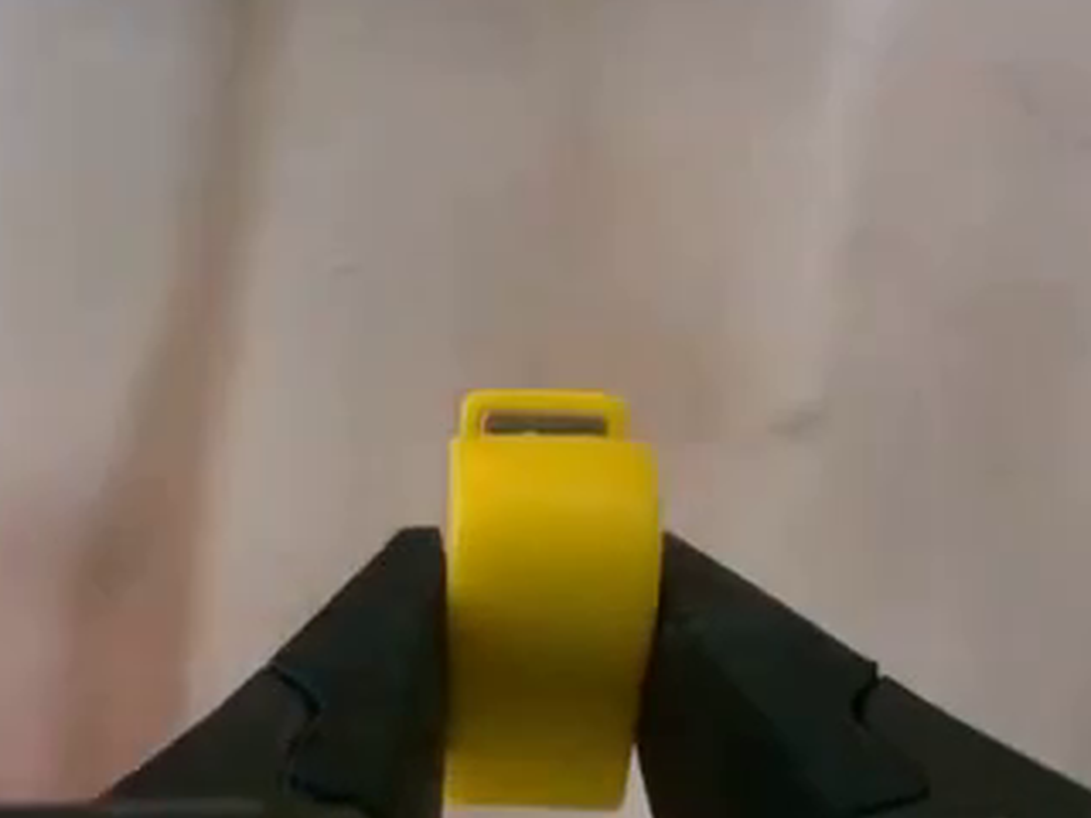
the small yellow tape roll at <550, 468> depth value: 9 cm
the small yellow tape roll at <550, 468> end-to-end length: 4 cm
